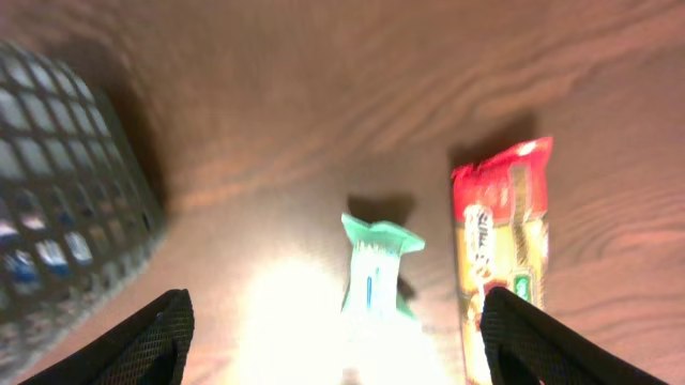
- approach-axis distance from the gripper tips to the packet near (500, 186): 22.3 centimeters.
- the packet near (500, 186) left-right relation to gripper: Right.
